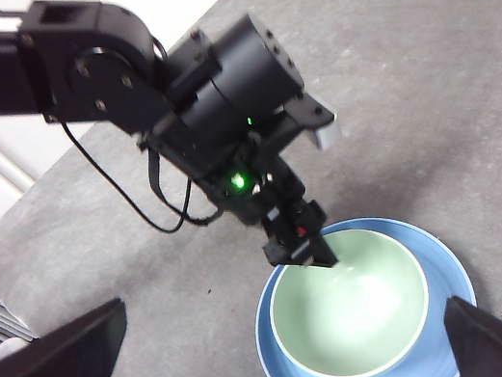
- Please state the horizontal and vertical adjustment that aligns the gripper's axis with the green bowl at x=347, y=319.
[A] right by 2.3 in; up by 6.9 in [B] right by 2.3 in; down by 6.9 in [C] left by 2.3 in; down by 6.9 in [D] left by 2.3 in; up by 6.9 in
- [B] right by 2.3 in; down by 6.9 in
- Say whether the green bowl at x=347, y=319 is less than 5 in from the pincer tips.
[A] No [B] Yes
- [A] No
